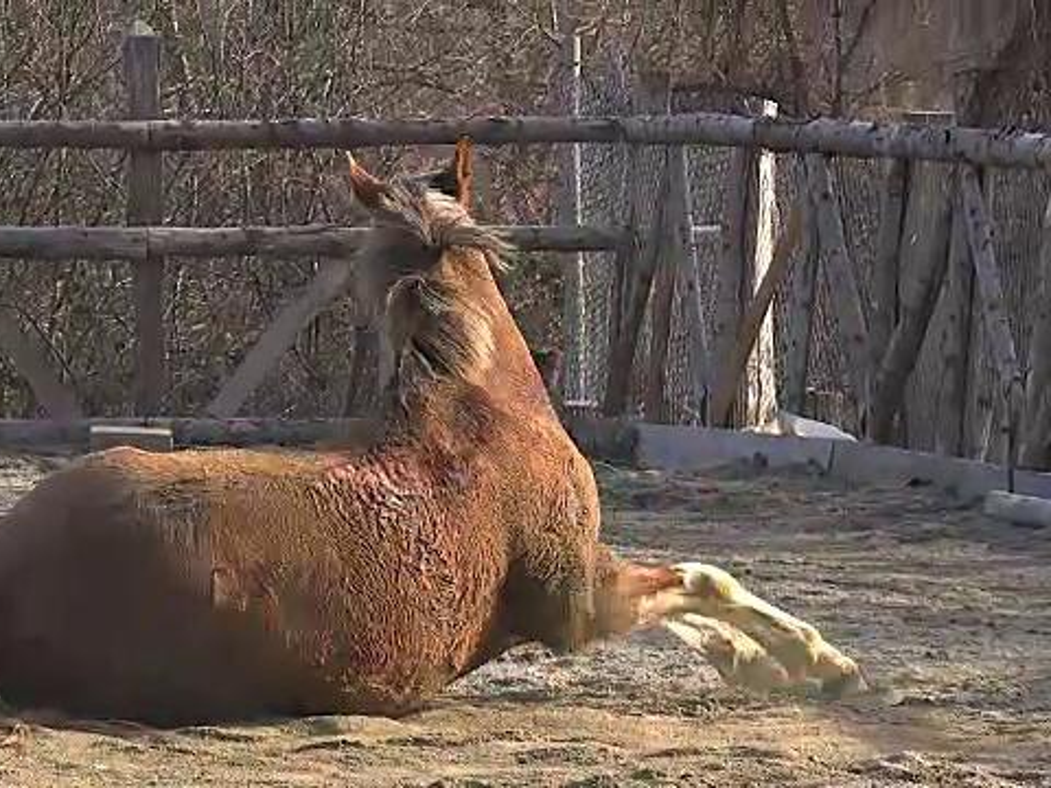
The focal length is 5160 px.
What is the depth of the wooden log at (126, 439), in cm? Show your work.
Edges: (88, 437), (173, 438)
Real span ≈ 33.3 cm
Apparent span = √((173 − 88)² + (438 − 437)²) = 85 px
Depth = focal length × real span / apparent span = 5160 × 33.3 / 85 = 2021.5 cm
